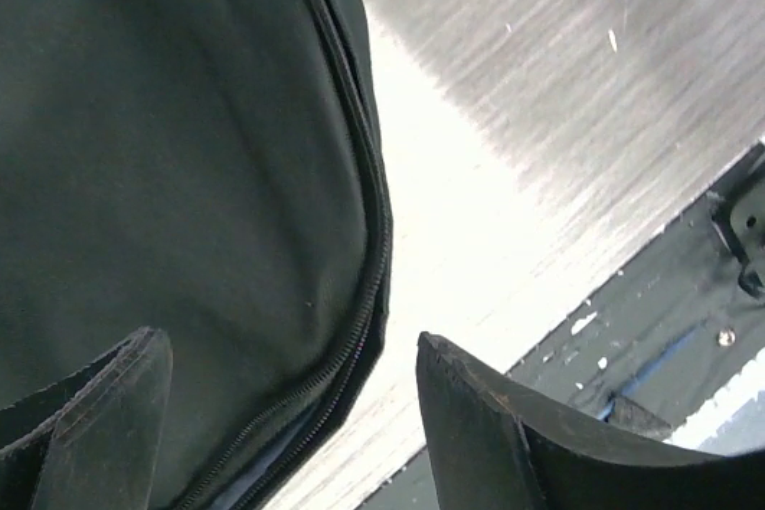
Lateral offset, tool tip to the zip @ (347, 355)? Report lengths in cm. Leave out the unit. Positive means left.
-2.3
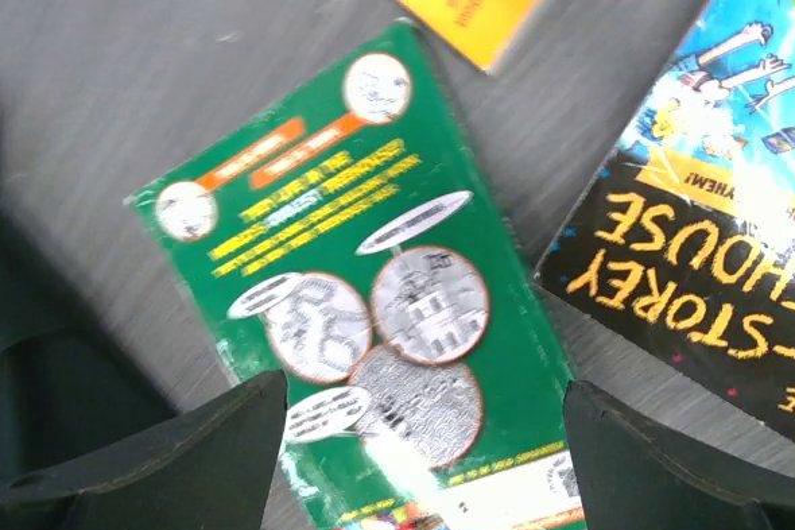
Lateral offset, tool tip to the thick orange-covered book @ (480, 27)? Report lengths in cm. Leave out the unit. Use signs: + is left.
-1.8
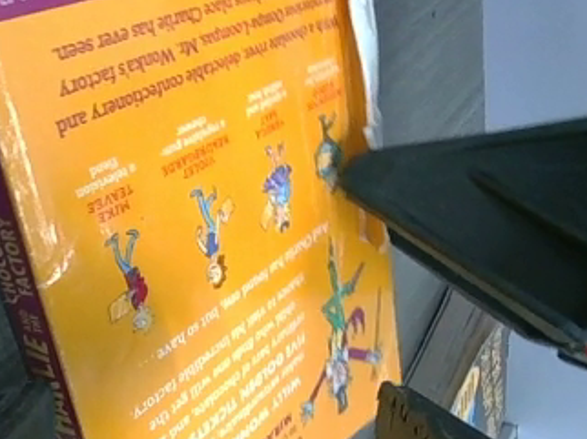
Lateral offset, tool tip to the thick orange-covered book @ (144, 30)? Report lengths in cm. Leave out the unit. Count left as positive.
+1.2
